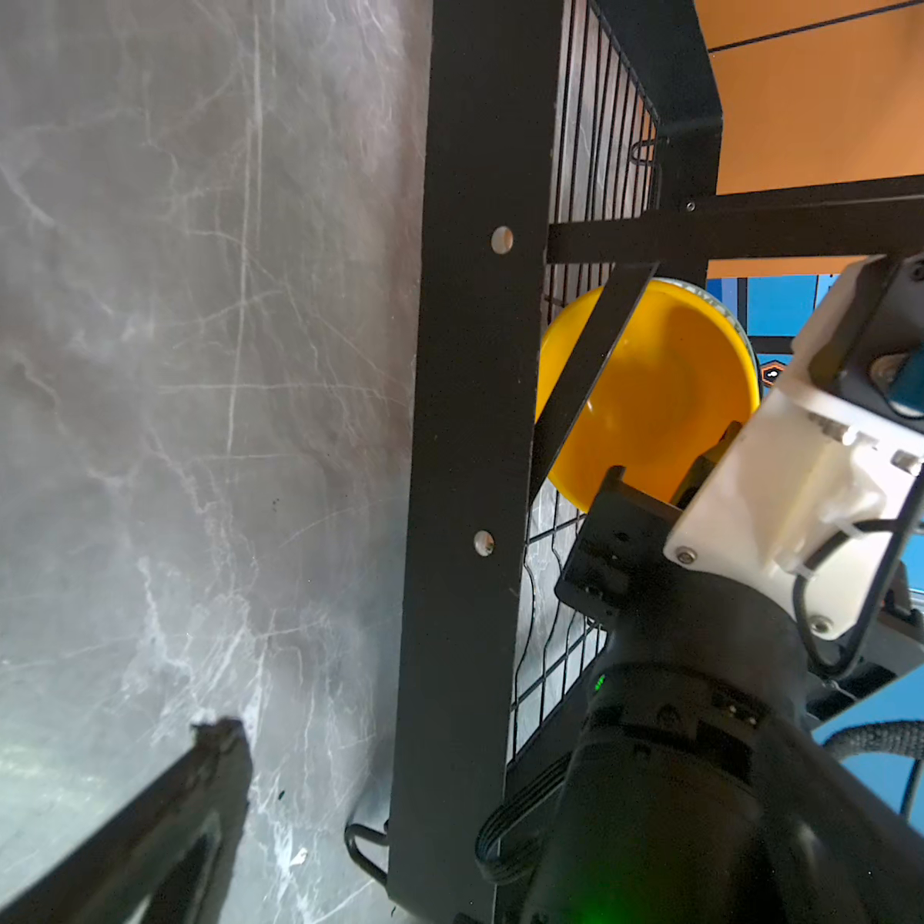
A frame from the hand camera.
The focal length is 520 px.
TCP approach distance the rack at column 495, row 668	2.8 inches.
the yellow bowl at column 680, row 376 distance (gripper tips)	7.8 inches.
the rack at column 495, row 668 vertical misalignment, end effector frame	Down: 2.3 inches.
